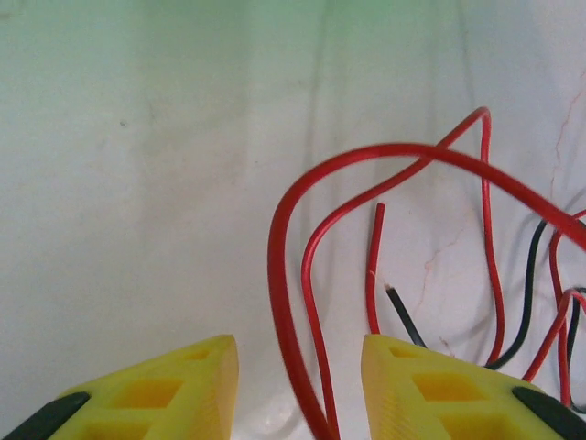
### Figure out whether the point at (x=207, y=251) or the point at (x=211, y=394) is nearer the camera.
point at (x=211, y=394)

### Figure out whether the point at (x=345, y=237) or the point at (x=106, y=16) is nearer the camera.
point at (x=106, y=16)

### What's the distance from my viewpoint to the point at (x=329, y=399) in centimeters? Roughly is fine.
12

